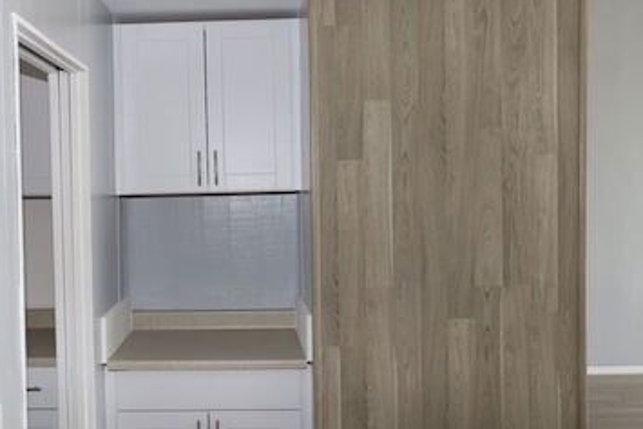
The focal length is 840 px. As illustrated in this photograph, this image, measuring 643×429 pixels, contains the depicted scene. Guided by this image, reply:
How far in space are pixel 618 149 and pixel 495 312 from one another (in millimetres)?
4601

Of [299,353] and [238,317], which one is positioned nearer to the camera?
[299,353]

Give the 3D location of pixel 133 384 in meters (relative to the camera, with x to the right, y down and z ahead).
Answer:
(-0.81, 0.73, 3.55)

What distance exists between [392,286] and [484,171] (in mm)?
555

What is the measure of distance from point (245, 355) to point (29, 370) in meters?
0.92

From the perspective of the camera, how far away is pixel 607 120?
740 centimetres

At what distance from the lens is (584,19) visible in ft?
10.7

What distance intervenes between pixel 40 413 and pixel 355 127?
1.76 meters

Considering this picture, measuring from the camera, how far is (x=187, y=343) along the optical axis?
3.98 m

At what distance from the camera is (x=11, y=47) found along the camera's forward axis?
7.04 ft

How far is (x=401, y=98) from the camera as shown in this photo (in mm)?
3248

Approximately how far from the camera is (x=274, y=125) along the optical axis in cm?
401

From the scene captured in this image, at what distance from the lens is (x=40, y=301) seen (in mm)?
4320

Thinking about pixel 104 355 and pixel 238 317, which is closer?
pixel 104 355

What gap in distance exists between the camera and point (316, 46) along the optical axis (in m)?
3.24

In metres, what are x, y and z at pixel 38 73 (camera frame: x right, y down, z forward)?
(-1.38, -0.69, 4.02)

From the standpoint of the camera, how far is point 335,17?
3250 millimetres

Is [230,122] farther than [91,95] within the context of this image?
Yes

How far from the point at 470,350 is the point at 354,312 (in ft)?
1.50

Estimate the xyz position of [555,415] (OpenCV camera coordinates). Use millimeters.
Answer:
(876, 762, 3310)

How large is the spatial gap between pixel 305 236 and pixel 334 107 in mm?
699
